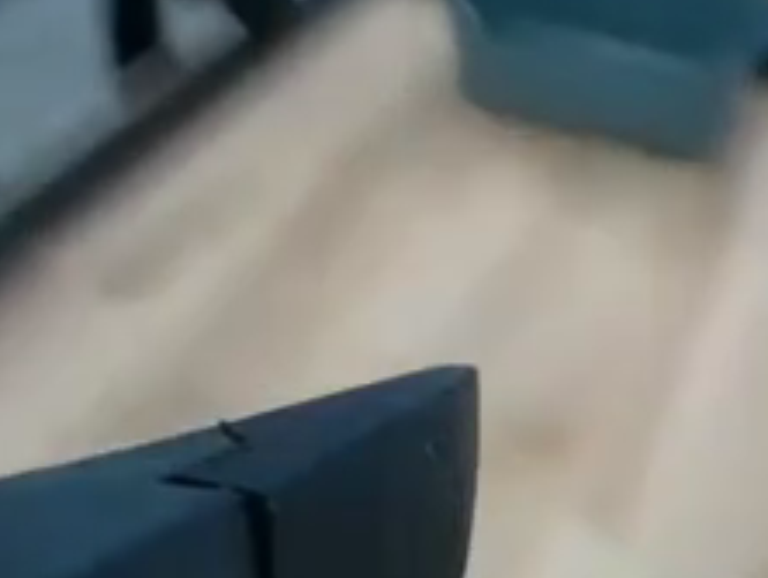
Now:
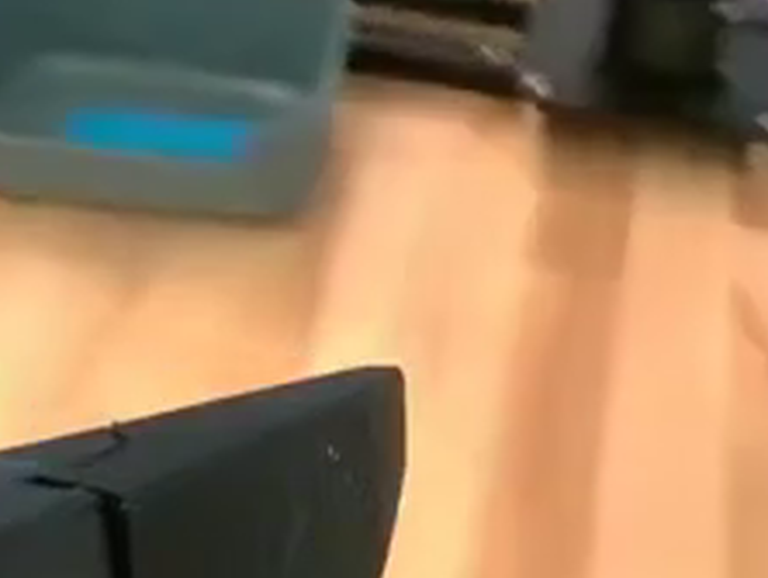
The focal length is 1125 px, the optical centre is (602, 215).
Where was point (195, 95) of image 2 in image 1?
[629, 68]
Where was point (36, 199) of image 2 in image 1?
[511, 122]
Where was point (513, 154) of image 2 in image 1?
out of view
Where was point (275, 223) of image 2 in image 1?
[694, 160]
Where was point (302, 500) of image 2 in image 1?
on the gripper
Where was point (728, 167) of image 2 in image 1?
out of view
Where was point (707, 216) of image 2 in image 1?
out of view
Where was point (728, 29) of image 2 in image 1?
out of view
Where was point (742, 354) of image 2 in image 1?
out of view
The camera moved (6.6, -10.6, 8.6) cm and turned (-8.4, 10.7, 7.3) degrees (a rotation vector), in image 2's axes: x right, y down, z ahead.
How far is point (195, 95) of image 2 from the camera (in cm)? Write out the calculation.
Same point in image 1: (629, 68)
Lens distortion: small
Without the rotation = (629, 68) rotated by (8.4, -10.7, -7.3) degrees = (384, -96)
Disparity in y = -96 − 95 = -191 px
Pixels from centre = -96 − 215 = -311 px
Depth = (focal length × move down − pixels from centre × move ahead) / disparity = (1125 × (-10.6) − (-311) × 8.6) / (-191) = (-11925 − (-2674.6)) / (-191) = -9250.4 / (-191) = 48.4 cm
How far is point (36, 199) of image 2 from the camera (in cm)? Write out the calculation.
Same point in image 1: (511, 122)
Lens distortion: small
Without the rotation = (511, 122) rotated by (8.4, -10.7, -7.3) degrees = (266, -27)
Disparity in x = 266 − 36 = 230 px
Pixels from centre = 266 − 602 = -336 px
Depth = (focal length × move right − pixels from centre × move ahead) / disparity = (1125 × 6.6 − (-336) × 8.6) / 230 = (7425 − (-2889.6)) / 230 = 10314.6 / 230 = 44.8 cm
